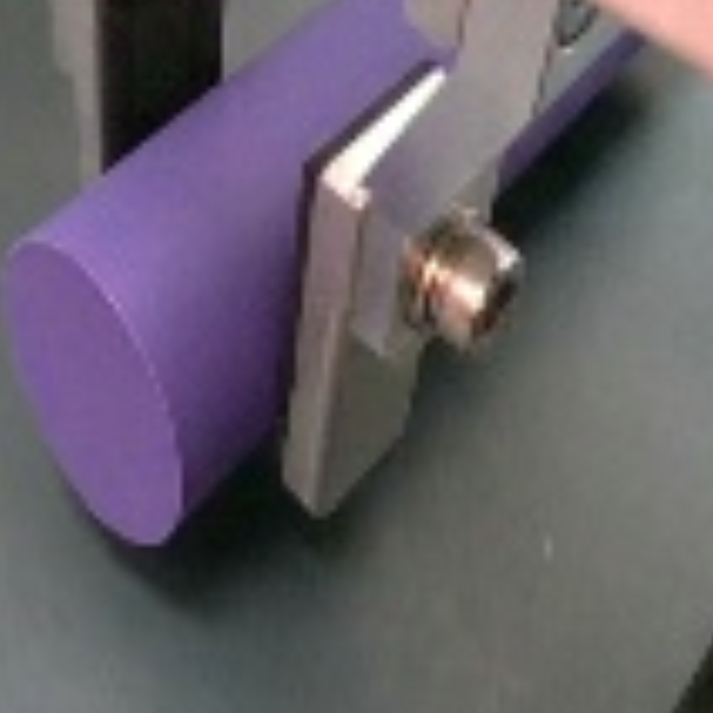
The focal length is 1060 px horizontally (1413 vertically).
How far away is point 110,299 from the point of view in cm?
11.5

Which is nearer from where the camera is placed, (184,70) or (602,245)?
(184,70)

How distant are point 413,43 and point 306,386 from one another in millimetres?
43

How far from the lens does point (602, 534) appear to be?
15.9 centimetres

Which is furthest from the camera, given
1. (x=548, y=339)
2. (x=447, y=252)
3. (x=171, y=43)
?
(x=548, y=339)

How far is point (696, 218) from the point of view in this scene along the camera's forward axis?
203mm

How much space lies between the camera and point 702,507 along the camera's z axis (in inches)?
6.47

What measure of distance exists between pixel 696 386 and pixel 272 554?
7.3 centimetres

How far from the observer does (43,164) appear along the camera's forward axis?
19.1 centimetres

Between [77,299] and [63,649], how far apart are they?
39 mm

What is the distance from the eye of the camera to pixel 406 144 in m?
0.112

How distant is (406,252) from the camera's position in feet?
0.363

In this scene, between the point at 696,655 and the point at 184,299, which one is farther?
the point at 696,655

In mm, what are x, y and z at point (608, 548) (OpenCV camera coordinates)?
(36, 21, 158)

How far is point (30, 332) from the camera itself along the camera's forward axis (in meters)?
0.129

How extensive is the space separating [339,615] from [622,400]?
5.7cm

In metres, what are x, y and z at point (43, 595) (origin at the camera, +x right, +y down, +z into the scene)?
(-0.043, 0.024, 0.139)

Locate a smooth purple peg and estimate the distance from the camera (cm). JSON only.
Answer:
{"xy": [171, 359], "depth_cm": 11.7}
